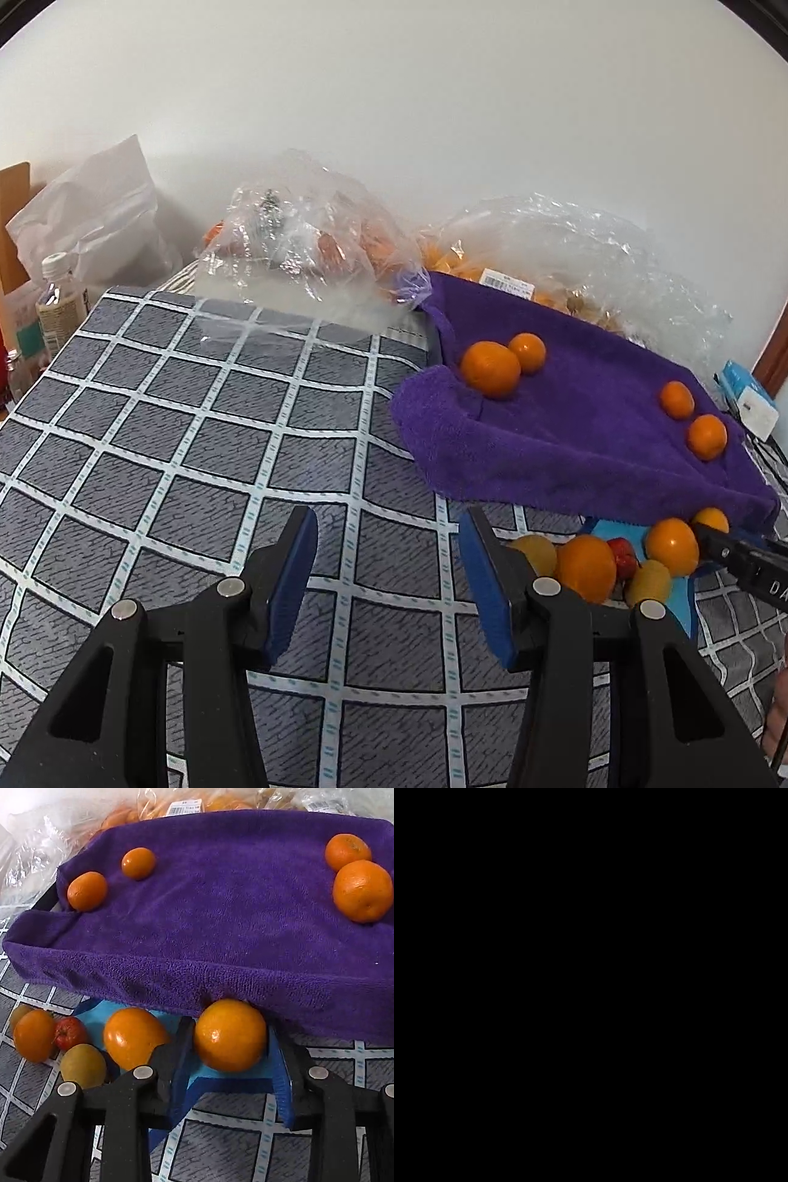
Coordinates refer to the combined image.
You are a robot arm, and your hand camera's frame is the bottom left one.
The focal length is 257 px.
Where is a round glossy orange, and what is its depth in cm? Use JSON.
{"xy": [231, 1035], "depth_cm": 10.0}
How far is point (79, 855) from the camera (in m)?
0.23
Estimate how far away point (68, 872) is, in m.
0.21
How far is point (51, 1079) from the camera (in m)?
0.12
